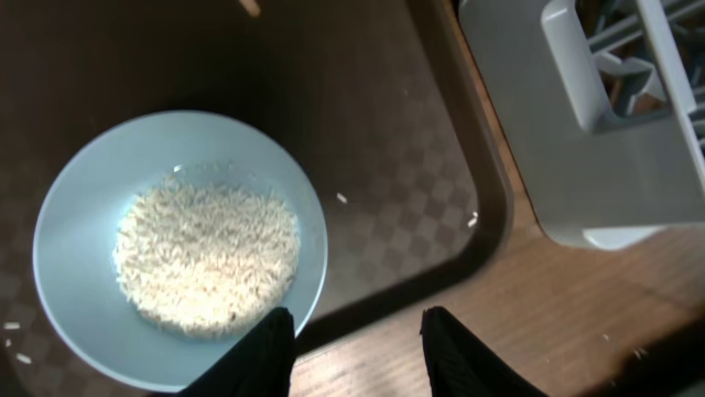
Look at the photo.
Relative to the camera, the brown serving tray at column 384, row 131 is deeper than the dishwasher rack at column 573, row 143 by 0.03 meters.
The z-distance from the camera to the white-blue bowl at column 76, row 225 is 0.16 meters.
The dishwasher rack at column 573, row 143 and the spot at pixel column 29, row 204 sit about 0.28 meters from each other.
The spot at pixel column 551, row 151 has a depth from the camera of 0.19 meters.
